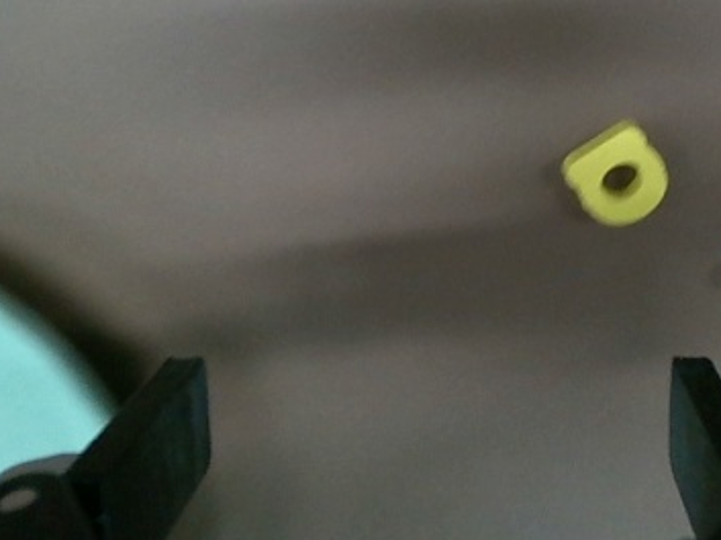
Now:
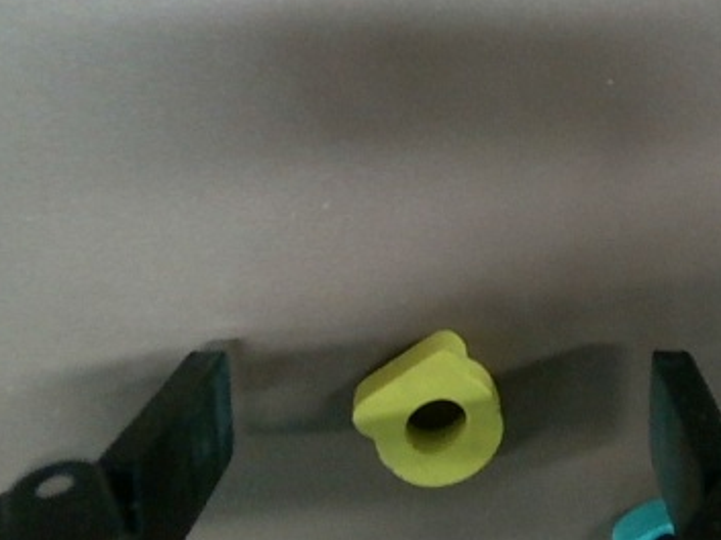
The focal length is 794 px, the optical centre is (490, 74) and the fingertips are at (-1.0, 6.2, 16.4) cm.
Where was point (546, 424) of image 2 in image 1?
[688, 197]
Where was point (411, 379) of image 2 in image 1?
[603, 150]
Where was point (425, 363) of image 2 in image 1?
[612, 139]
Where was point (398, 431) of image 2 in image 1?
[595, 186]
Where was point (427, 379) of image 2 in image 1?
[614, 150]
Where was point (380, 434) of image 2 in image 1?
[583, 187]
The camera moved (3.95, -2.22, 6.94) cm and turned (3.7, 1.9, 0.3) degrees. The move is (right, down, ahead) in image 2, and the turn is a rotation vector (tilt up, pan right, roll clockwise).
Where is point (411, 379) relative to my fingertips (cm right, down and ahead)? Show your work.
In image 1: (603, 150)
Lens distortion: small
With the camera's turn undone = (603, 150) rotated by (-3.7, -1.9, -0.3) degrees = (578, 201)
Parallax in y = 201 - 379 = -178 px
Pixels from centre = 201 - 74 = 127 px
Depth = (focal length × move down - pixels from centre × move ahead) / parallax = (794 × (-2.22) - 127 × 6.94) / (-178) = (-1762.68 - 881.38) / (-178) = -2644.06 / (-178) = 14.9 cm
Right of the camera = (x - centre x) × depth / focal length = (411 - 490) × 14.9 / 794 = -1.5 cm
Down from the camera = (y - centre y) × depth / focal length = (379 - 74) × 14.9 / 794 = 5.7 cm
From the fingertips = (right, down, depth) - fingertips = (-1.5, 5.7, 14.9) - (-1.0, 6.2, 16.4) = (-0.5, -0.5, -1.5) cm
Would the fingertips close on that exact spot? yes
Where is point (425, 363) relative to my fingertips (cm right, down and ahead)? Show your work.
In image 1: (612, 139)
Lens distortion: small
With the camera's turn undone = (612, 139) rotated by (-3.7, -1.9, -0.3) degrees = (586, 190)
Parallax in y = 190 - 363 = -173 px
Pixels from centre = 190 - 74 = 116 px
Depth = (focal length × move down - pixels from centre × move ahead) / parallax = (794 × (-2.22) - 116 × 6.94) / (-173) = (-1762.68 - 805.04) / (-173) = -2567.72 / (-173) = 14.8 cm
Right of the camera = (x - centre x) × depth / focal length = (425 - 490) × 14.8 / 794 = -1.2 cm
Down from the camera = (y - centre y) × depth / focal length = (363 - 74) × 14.8 / 794 = 5.4 cm
From the fingertips = (right, down, depth) - fingertips = (-1.2, 5.4, 14.8) - (-1.0, 6.2, 16.4) = (-0.2, -0.8, -1.6) cm
Would the fingertips close on that exact spot? yes
